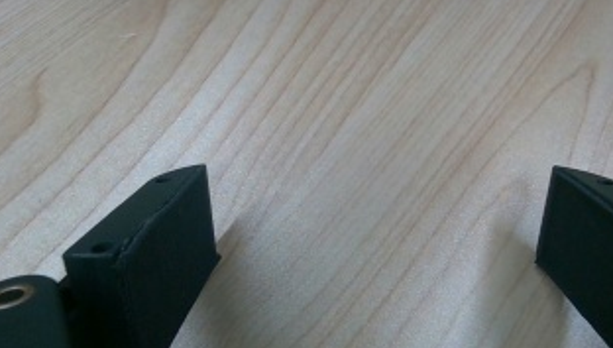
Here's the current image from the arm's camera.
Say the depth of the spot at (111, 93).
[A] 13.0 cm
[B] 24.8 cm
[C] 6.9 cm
[A]
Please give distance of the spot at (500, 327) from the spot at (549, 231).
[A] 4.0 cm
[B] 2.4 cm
[B]
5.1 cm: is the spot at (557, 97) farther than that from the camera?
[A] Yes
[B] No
[A]
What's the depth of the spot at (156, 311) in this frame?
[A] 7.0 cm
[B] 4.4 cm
[A]
